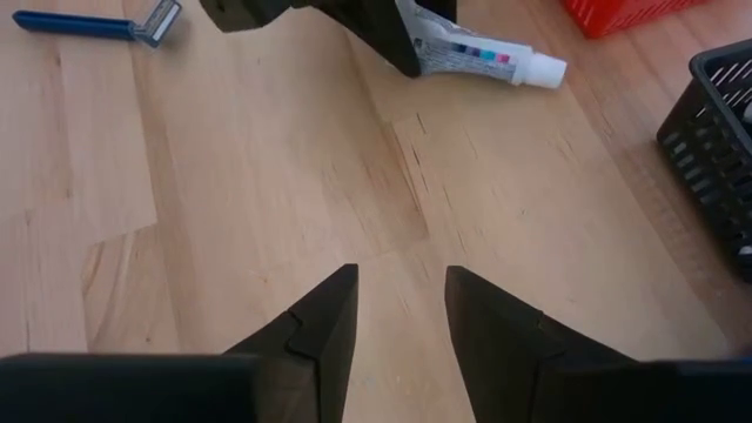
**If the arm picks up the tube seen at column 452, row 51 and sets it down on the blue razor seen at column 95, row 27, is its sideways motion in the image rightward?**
No

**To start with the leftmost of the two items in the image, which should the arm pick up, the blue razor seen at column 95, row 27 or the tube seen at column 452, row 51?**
The blue razor

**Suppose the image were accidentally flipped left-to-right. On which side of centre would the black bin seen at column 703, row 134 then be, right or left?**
Left

